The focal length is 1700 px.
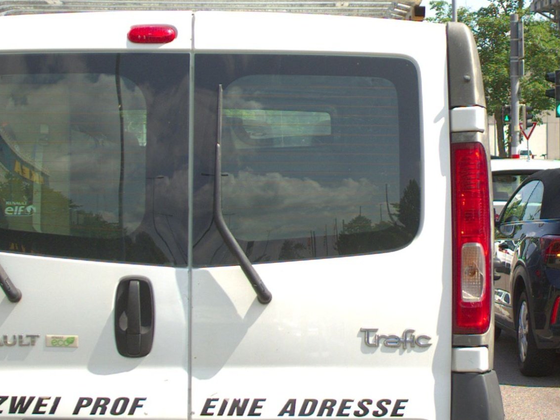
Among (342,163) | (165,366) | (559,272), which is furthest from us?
(559,272)

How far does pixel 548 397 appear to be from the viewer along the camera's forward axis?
11248mm

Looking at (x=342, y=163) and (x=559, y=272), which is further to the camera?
(x=559, y=272)

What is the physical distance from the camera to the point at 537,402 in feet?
36.5

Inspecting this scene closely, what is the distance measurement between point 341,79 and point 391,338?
2.48ft

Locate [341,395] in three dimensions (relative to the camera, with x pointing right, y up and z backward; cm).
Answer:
(18, -53, -491)

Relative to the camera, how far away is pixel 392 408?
4.92m

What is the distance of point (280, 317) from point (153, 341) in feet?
1.21

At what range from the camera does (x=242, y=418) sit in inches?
191

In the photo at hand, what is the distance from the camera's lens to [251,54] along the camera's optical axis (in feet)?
16.3

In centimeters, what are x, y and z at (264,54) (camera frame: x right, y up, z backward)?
(-5, 45, -497)

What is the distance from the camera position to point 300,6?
5.08 meters

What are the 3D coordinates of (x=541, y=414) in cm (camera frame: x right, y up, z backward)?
(161, -125, -1048)

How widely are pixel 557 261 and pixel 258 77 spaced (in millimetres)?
7014

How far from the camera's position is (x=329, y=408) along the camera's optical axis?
4897mm

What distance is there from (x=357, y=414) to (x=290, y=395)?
20cm

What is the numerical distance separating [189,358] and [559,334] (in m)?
7.02

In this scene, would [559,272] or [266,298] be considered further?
[559,272]

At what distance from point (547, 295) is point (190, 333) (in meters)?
7.09

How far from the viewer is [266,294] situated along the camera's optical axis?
4809 mm

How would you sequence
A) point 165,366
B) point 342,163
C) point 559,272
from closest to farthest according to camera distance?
point 165,366 → point 342,163 → point 559,272

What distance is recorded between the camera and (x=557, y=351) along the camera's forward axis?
11.8m

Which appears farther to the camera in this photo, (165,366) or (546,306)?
(546,306)
